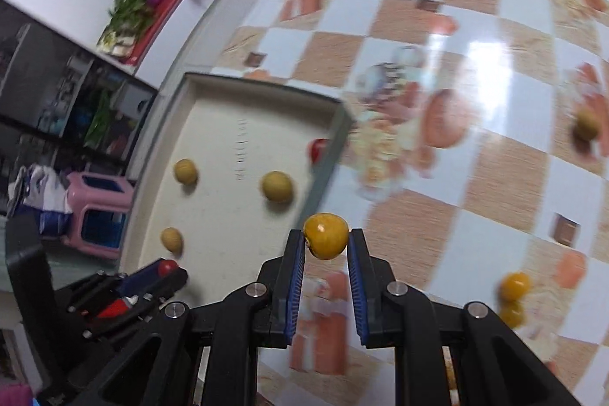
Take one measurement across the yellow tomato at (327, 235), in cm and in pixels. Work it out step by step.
Physical size ≈ 2.1 cm
Opposite edges: (319, 213), (335, 257)
Size in pixels = sqrt((335 - 319)^2 + (257 - 213)^2) = 47 px
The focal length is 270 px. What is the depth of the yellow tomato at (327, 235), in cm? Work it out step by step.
Depth = focal length * physical size / size in pixels = 270 * 2.1 / 47 = 12.1 cm
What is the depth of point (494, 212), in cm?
16.7
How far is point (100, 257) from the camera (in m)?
0.890
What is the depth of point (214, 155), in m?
0.265
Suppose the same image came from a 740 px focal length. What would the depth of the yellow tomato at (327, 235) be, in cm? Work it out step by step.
Depth = focal length * physical size / size in pixels = 740 * 2.1 / 47 = 33.1 cm
